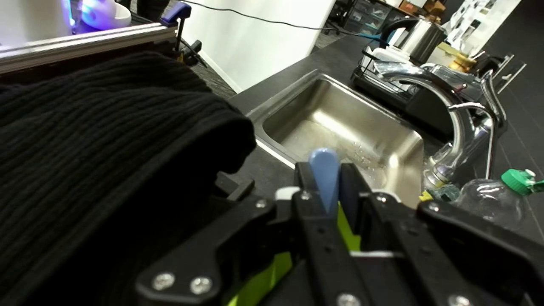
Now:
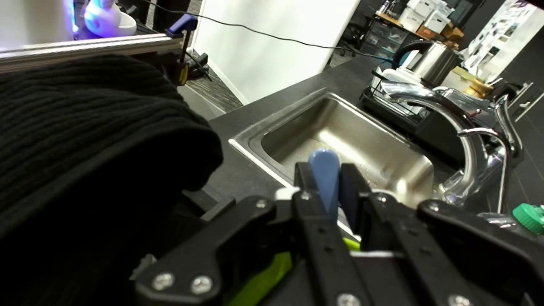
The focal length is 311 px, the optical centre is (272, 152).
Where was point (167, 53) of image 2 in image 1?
[163, 42]
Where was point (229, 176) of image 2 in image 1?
hidden
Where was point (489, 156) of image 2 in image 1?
[476, 128]
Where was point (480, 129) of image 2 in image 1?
[469, 104]
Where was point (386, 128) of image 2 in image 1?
[378, 106]
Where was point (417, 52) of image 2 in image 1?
[403, 29]
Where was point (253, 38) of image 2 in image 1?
[240, 22]
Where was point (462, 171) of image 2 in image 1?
[451, 143]
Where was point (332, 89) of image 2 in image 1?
[324, 70]
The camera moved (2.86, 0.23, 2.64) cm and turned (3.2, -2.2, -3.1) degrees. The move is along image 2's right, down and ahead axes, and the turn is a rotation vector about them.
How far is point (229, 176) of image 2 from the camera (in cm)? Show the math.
Match in image 1: hidden, so can't triangulate
Depth ≈ 49.2 cm
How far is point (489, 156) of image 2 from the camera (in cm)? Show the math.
Match in image 1: (476, 128)
Lens distortion: small
With the camera's turn undone = (476, 128) rotated by (-3.2, 2.2, 3.1) degrees = (494, 157)
Disparity in x = 494 - 489 = 5 px, too small to triangulate
Depth ≈ 61.3 cm
